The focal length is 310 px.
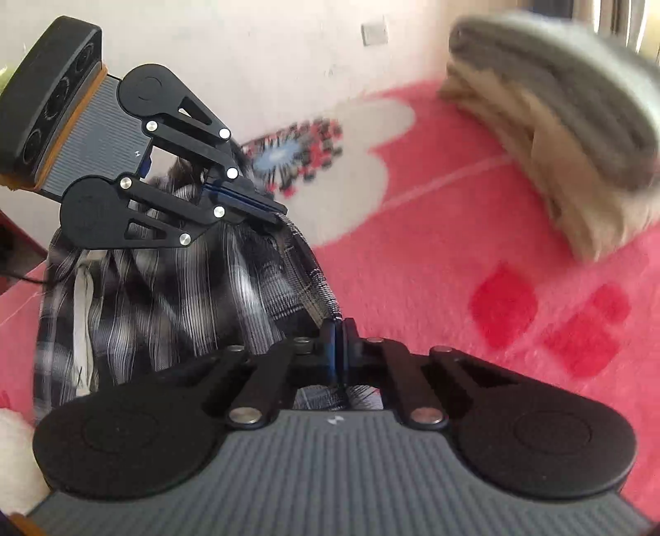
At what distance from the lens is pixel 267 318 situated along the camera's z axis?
6.68 inches

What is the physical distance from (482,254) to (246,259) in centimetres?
14.7

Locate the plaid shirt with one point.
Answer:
(165,280)

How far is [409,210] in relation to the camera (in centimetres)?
19.8

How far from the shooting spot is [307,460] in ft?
0.15

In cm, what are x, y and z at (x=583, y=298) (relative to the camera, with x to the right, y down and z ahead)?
(14.9, 1.7, 14.1)

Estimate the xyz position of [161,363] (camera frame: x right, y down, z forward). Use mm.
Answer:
(-114, 61, 170)

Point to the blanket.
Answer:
[433, 268]

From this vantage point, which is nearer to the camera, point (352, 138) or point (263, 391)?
point (263, 391)

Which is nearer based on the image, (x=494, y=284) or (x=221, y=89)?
(x=494, y=284)

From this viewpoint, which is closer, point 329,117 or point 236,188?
point 236,188

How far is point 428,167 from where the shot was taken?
214 mm

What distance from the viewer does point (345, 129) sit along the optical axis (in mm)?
266

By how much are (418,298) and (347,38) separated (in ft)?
3.12

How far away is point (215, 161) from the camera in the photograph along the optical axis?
0.17 metres

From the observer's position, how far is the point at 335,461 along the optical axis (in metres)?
0.04

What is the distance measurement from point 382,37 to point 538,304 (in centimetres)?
99.6

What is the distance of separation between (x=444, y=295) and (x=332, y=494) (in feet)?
0.46

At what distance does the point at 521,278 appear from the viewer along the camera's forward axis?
158 millimetres
